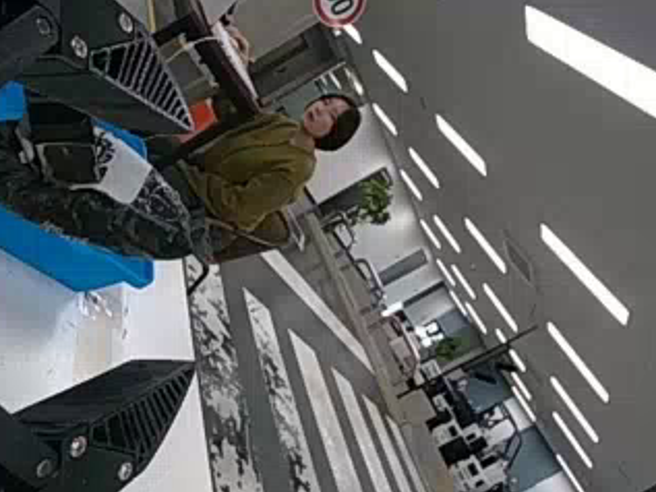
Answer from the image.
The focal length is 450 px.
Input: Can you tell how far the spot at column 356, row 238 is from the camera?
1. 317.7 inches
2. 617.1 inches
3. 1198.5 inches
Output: 1
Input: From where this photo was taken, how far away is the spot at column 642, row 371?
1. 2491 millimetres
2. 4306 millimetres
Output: 2
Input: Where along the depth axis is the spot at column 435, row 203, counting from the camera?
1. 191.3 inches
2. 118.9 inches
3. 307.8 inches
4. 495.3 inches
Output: 3
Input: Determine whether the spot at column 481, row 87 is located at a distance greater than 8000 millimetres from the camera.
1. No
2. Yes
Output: 1
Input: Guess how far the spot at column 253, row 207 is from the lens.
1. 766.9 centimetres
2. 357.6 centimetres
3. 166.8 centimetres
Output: 3
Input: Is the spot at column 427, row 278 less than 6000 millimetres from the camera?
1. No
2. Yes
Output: 1
